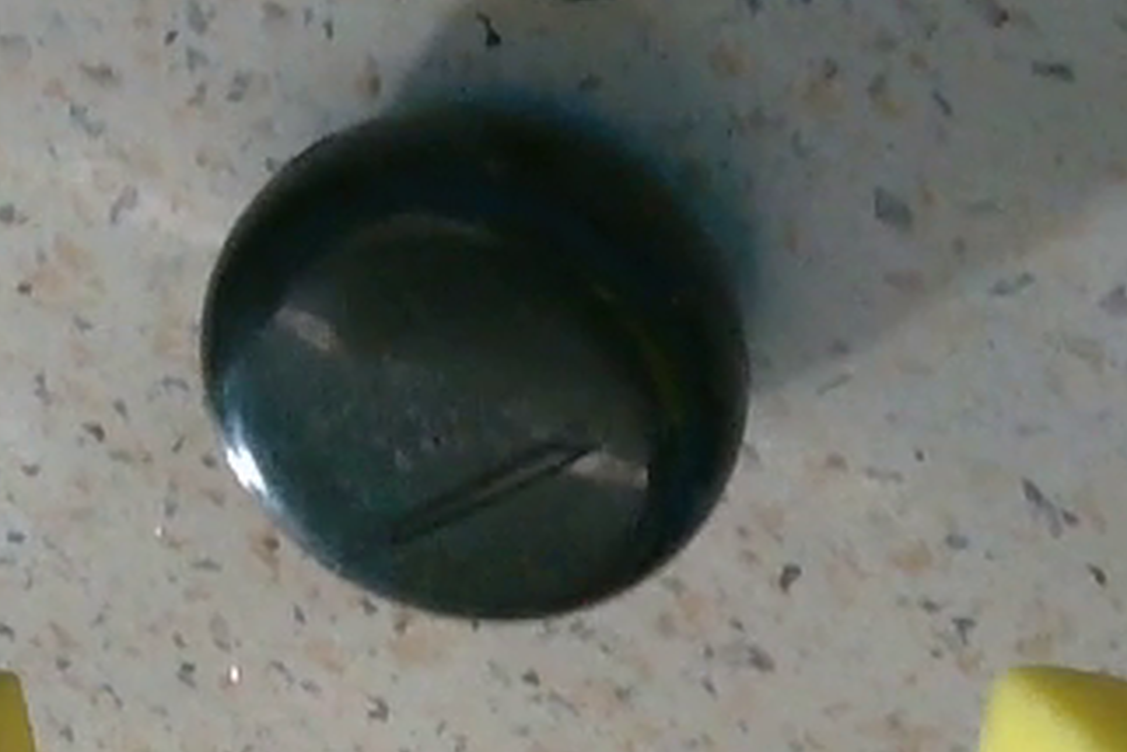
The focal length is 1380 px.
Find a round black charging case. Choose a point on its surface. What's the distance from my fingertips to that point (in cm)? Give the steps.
Where the fingertips would meet: pixel (501, 736), depth ~ 9.3 cm
Round black charging case: pixel (477, 365), depth ~ 11.6 cm
Forward = object depth - fingertip depth = 11.6 - 9.3 = 2.3 cm
Right of the fingertips ~ -0.2 cm
Down from the fingertips ~ -2.3 cm
Straight-line distance = sqrt(forward**2 + right**2 + down**2) = sqrt(2.3**2 + (-0.2)**2 + (-2.3)**2) = 3.3 cm
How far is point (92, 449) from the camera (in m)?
0.15
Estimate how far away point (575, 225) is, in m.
0.11
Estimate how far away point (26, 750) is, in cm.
9.3
